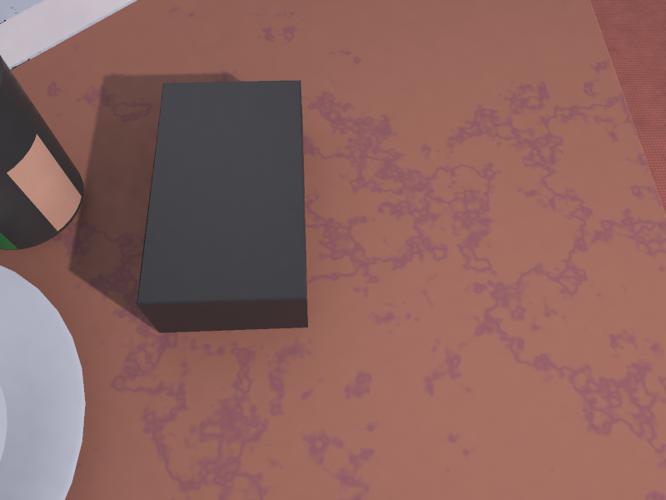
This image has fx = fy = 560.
Operator: Compute the depth of the box at x=226, y=209 in camera coordinates. I need it in centimetres.
Robot: ~29 cm
Operator: Determine whether point x=442, y=142 is positioned farther from the camera than point x=303, y=262. Answer yes or no.
Robot: yes
Operator: what's the real distance the box at x=226, y=209 to point x=106, y=261
I need it in centimetres.
Robot: ~9 cm
Operator: Point x=306, y=145 from point x=98, y=75, distance? I need it in centimetres.
Robot: ~16 cm
Operator: How far does point x=187, y=250 lie from the point of view of this shot? I need it in centimetres.
Robot: ~28 cm
Operator: What's the camera depth reading for point x=306, y=145? I need it in centimetres.
Robot: ~37 cm
Operator: Which one's nearer, point x=98, y=75 or point x=106, y=261?
Robot: point x=106, y=261
